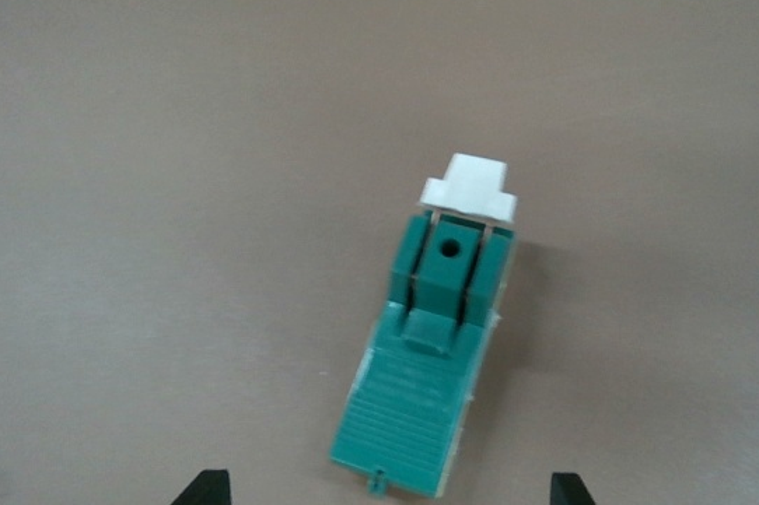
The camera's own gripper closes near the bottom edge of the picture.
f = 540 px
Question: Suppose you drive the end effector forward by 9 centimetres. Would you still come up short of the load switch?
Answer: no

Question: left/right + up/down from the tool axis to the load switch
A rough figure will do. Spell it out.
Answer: one centimetre to the right; three centimetres up

